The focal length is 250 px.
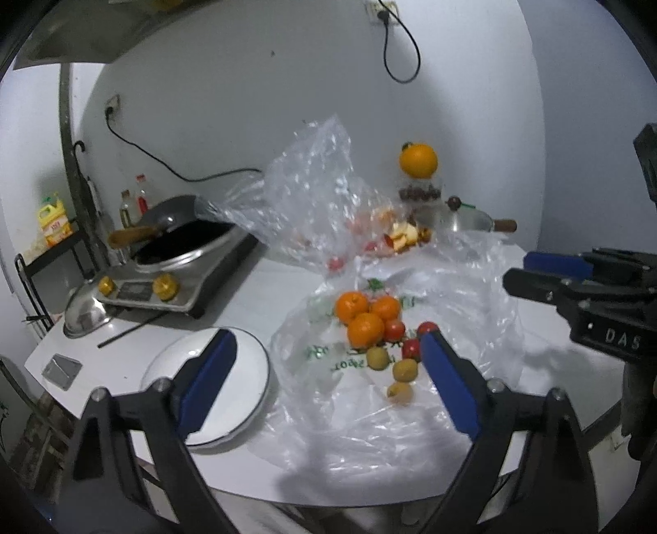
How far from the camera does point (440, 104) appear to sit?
1.834 ft

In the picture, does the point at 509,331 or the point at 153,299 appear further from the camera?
the point at 153,299

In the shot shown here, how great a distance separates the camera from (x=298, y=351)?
11.61 inches

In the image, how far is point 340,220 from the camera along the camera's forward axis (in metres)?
0.442

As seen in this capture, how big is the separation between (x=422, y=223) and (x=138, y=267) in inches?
22.79

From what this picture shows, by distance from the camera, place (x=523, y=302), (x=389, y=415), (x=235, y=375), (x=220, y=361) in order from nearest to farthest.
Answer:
1. (x=220, y=361)
2. (x=389, y=415)
3. (x=235, y=375)
4. (x=523, y=302)

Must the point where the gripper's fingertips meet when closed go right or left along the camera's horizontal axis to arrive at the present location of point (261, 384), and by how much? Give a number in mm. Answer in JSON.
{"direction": "left", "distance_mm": 71}

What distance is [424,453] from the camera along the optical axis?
0.159m

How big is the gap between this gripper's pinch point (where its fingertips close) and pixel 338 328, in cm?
20.8

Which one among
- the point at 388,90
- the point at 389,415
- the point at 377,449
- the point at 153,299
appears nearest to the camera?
the point at 377,449

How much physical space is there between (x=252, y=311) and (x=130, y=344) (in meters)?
0.249

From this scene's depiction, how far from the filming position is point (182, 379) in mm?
70

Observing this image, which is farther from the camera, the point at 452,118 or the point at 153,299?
the point at 452,118

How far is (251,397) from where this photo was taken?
0.773 ft

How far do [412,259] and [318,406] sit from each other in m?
0.226

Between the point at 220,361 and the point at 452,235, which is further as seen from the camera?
the point at 452,235

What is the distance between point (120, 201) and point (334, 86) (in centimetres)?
90.0

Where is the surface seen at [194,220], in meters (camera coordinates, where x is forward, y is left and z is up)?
(0.515, 0.306, 0.102)

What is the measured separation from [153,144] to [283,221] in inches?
24.45

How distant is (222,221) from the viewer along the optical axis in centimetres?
51.1

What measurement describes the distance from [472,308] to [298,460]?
28.1 centimetres

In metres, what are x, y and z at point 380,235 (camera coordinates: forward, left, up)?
(0.468, -0.101, 0.056)

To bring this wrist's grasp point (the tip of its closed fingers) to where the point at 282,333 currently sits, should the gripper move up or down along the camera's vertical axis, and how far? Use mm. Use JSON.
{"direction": "down", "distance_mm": 37}

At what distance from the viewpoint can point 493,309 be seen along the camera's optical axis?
9.70 inches

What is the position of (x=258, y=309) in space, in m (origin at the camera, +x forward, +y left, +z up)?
(0.397, 0.112, -0.073)

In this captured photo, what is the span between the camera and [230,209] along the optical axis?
50.4cm

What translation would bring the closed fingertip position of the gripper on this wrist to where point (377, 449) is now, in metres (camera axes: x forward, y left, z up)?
(0.042, -0.044, -0.125)
